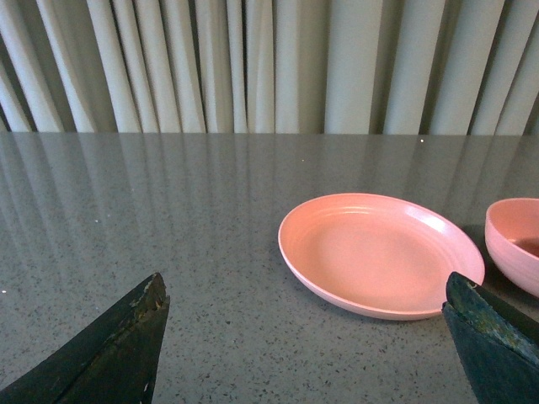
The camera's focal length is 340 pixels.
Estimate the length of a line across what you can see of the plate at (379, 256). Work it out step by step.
Actual size ≈ 18.6 cm
Edges: (279, 231), (482, 282)
Size in pixels = sqrt((482 - 279)^2 + (282 - 231)^2) = 209 px
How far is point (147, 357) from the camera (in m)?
0.086
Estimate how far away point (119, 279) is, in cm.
32.0
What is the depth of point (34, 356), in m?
0.247
